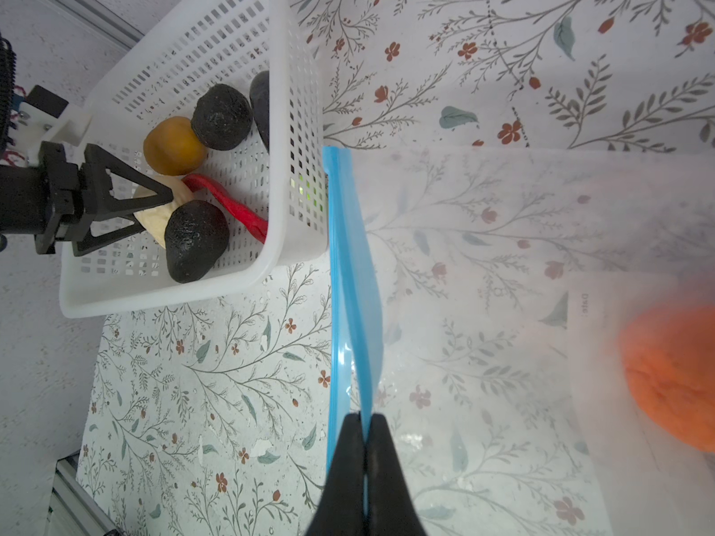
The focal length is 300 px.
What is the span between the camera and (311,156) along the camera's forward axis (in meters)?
0.256

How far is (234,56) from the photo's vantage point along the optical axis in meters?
0.316

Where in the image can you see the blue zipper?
(348, 259)

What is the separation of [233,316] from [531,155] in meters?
0.334

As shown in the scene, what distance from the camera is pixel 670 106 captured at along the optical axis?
0.173 metres

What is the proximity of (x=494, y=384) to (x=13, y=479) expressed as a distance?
2.471 ft

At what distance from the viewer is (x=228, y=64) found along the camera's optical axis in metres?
0.325

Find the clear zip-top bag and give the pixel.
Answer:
(520, 259)

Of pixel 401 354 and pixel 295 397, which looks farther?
pixel 295 397

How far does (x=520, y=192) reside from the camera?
212 millimetres

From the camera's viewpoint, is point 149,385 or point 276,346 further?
point 149,385

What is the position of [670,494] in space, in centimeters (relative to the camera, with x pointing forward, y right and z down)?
(15.9, 16.9, 11.5)

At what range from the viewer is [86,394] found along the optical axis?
573mm

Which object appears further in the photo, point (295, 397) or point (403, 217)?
point (295, 397)

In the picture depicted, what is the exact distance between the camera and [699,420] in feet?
0.464

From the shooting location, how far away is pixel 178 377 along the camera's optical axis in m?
0.398

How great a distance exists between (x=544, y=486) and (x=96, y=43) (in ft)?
2.821

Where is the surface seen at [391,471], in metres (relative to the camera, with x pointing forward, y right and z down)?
(0.070, 0.008, 0.044)

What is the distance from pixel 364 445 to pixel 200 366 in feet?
1.181
